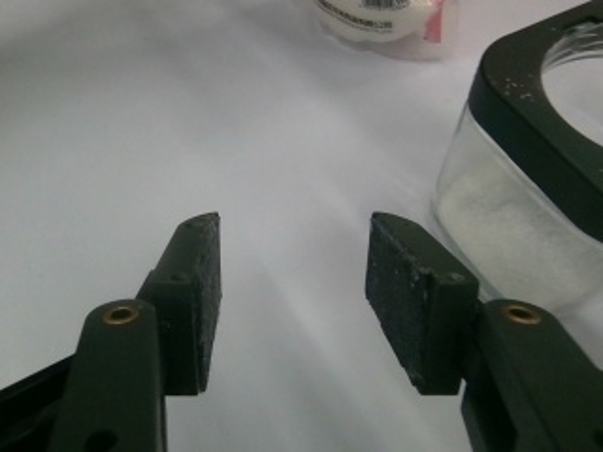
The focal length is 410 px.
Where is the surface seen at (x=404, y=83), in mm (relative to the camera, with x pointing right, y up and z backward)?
(58, 81, -239)

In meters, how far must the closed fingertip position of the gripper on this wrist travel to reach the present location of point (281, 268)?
0.08

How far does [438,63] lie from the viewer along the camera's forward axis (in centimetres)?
24.5

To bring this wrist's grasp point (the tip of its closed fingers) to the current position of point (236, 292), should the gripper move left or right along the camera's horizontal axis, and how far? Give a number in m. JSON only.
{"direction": "left", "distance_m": 0.028}

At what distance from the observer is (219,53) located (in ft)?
0.88

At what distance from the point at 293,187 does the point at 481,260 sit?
0.09 metres

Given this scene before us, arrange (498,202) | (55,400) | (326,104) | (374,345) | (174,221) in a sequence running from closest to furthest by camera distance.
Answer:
(55,400) → (498,202) → (374,345) → (174,221) → (326,104)

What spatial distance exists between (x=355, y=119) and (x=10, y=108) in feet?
0.78

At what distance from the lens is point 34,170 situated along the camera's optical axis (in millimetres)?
236

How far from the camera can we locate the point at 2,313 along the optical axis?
192mm

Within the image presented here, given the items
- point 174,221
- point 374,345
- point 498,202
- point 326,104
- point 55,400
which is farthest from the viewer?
point 326,104

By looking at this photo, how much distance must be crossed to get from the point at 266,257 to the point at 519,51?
0.12 m

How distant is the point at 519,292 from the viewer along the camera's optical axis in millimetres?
166

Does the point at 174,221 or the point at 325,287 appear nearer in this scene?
the point at 325,287

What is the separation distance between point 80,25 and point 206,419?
0.30 meters

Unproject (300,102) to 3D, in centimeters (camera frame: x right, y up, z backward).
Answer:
(-0.1, 7.2, -23.8)

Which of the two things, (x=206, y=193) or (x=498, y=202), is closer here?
(x=498, y=202)

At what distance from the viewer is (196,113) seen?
0.24 meters

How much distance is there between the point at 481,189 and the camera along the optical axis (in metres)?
0.15

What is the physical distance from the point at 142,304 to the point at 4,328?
0.17 m

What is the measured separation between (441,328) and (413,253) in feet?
0.05

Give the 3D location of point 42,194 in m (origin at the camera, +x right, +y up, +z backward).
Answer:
(-0.152, 0.018, -0.226)

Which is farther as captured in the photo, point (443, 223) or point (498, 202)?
point (443, 223)

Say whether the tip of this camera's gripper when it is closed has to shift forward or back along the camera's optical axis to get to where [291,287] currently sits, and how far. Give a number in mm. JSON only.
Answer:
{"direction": "forward", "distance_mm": 71}

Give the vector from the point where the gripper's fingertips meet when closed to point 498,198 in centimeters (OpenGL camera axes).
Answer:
(6.8, 1.6, -3.1)

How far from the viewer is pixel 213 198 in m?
0.21

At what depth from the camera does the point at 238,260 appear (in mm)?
193
